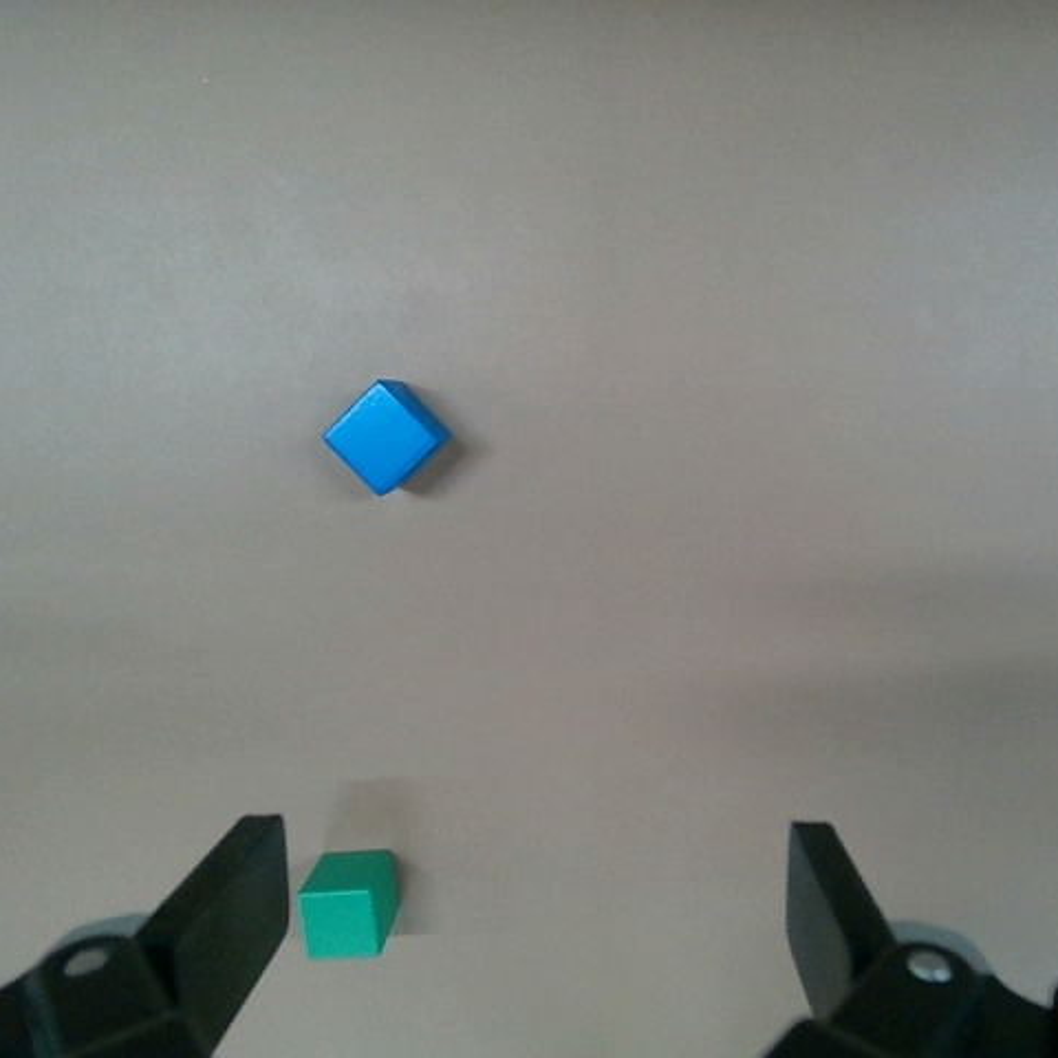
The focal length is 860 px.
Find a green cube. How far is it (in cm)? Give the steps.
Location: (349, 904)
Edges: (348, 851), (348, 957)
Apparent size = 957 - 851 = 106 px
Actual size ~ 6.7 cm
Distance from the camera = focal length * actual size / apparent size = 860 * 6.7 / 106 = 54.4 cm
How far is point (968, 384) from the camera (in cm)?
53.6
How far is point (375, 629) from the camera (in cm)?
56.8
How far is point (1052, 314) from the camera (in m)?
0.528
